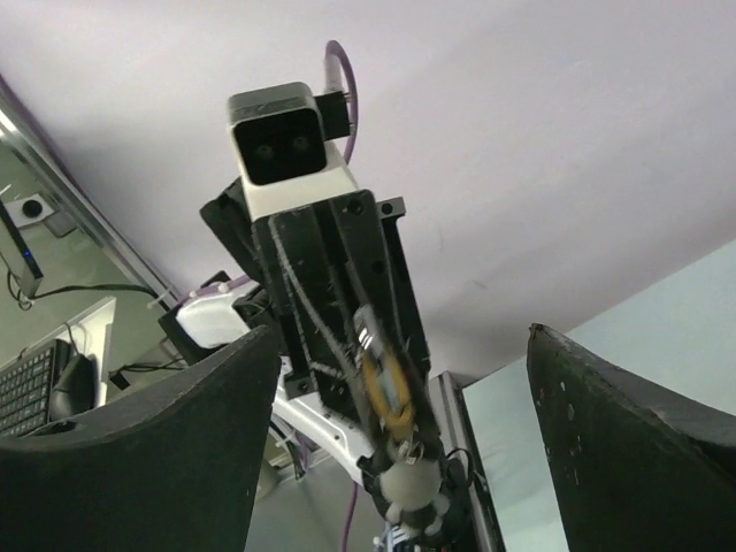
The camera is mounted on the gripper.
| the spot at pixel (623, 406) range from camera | 8.3 cm. |
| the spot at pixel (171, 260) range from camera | 78.7 cm. |
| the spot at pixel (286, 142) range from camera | 24.3 cm. |
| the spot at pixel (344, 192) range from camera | 25.5 cm. |
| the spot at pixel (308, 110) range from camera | 23.4 cm. |
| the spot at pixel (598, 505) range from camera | 9.2 cm. |
